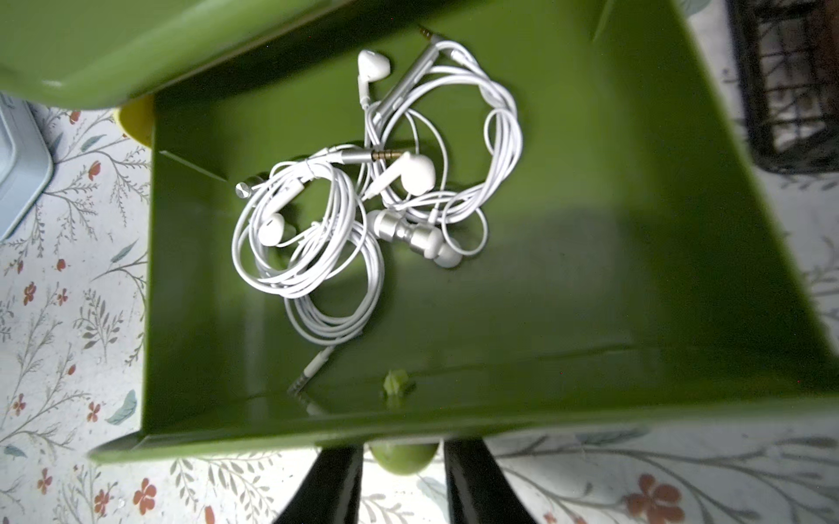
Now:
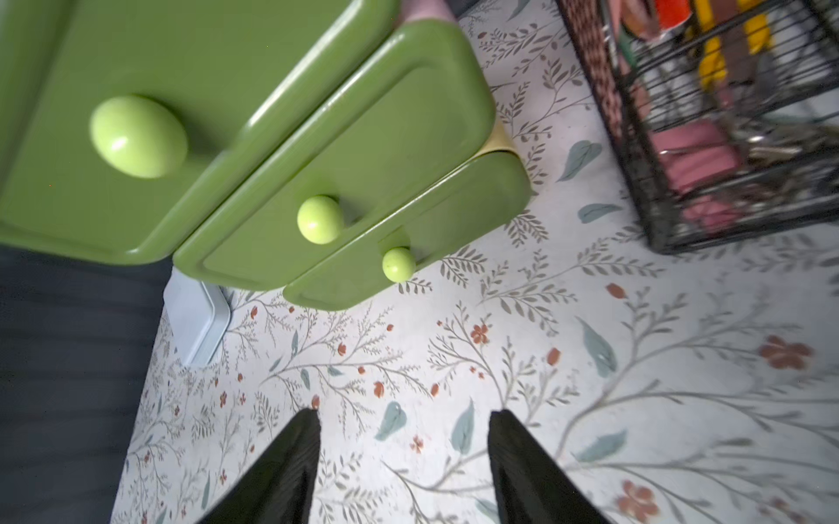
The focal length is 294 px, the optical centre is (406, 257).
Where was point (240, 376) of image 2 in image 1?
[61, 263]
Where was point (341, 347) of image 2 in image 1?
hidden
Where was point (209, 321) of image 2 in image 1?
[2, 167]
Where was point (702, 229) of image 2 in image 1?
out of view
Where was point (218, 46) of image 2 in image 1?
moved
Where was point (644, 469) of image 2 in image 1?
[677, 462]
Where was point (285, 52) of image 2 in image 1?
moved
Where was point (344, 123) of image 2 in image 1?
out of view
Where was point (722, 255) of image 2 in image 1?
out of view
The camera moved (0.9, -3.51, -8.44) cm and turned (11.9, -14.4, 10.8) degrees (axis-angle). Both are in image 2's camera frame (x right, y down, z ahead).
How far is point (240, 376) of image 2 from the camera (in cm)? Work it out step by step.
Match in image 1: (61, 263)
Lens distortion: small
Without the rotation = (61, 263) rotated by (-11.9, 14.4, -10.8) degrees = (200, 365)
Disparity in x = 200 − 240 = -40 px
Pixels from centre = 200 − 406 = -206 px
Depth = (focal length × move right − pixels from centre × move ahead) ÷ disparity = (294 × 0.9 − (-206) × (-8.44)) ÷ (-40) = (264.6 − 1738.64) ÷ (-40) = -1474.04 ÷ (-40) = 36.9 cm
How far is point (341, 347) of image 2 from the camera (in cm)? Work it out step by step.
Match in image 1: hidden, so can't triangulate
Depth ≈ 28.1 cm
